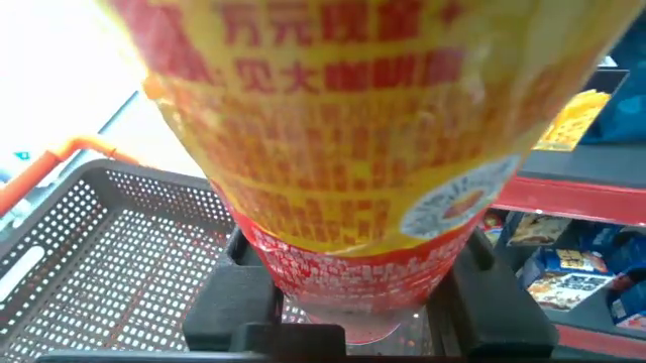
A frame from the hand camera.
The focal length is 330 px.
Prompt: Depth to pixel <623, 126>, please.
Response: 36.6cm

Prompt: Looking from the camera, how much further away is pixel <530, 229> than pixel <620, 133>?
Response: 28.1cm

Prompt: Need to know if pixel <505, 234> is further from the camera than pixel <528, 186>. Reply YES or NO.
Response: YES

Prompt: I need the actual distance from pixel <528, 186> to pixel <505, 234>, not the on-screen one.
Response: 34.5cm

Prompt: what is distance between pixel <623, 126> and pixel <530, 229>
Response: 33.2cm

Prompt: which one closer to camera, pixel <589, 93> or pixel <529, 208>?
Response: pixel <589, 93>

